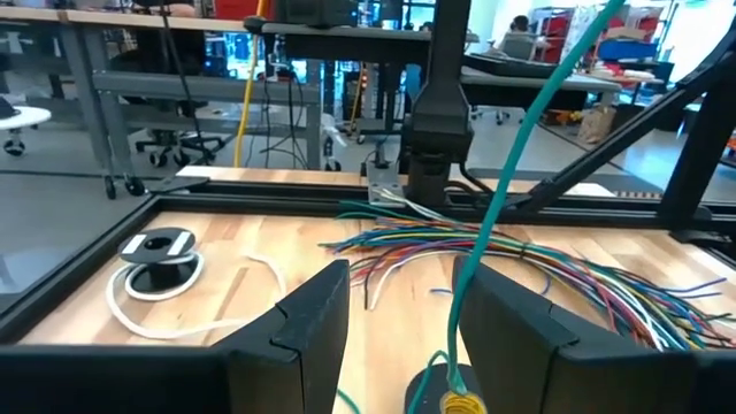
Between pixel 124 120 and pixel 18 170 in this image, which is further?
pixel 18 170

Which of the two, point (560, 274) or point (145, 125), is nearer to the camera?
point (560, 274)

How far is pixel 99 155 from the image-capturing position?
7.138 feet

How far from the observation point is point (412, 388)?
250mm

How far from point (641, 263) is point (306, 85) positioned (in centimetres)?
176.8

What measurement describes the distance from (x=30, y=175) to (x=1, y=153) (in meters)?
0.634

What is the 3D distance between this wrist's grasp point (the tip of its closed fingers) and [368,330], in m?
0.228

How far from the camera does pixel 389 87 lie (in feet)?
11.486

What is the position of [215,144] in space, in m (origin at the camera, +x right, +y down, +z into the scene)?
(-1.305, -0.557, 3.117)

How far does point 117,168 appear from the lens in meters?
2.265

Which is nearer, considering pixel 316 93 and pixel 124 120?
pixel 316 93

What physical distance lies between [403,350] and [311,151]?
1860 mm

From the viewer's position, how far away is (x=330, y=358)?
0.078m

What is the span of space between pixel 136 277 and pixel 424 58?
26.74 inches

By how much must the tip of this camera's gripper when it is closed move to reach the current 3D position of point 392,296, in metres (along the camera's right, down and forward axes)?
(0.011, 0.065, 0.255)

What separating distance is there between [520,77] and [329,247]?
2.014 feet

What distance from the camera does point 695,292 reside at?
1.295 ft

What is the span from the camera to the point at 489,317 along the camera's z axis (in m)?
0.081

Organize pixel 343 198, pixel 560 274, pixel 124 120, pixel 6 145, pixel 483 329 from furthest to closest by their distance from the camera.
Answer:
1. pixel 6 145
2. pixel 124 120
3. pixel 343 198
4. pixel 560 274
5. pixel 483 329

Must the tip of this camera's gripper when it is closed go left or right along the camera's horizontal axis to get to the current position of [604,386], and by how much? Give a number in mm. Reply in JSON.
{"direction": "right", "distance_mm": 20}

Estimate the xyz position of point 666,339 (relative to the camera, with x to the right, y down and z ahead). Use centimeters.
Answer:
(24.4, 10.7, 30.4)

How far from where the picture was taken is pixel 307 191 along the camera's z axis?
544mm

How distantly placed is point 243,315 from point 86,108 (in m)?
2.364

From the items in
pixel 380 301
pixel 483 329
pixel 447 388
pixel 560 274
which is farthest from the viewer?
pixel 560 274

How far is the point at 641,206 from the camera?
1.847ft

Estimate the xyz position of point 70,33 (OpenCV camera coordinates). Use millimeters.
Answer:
(-1527, -898, 1872)

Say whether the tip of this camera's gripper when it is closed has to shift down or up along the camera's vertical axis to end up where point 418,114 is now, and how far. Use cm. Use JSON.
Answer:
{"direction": "up", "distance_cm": 13.7}
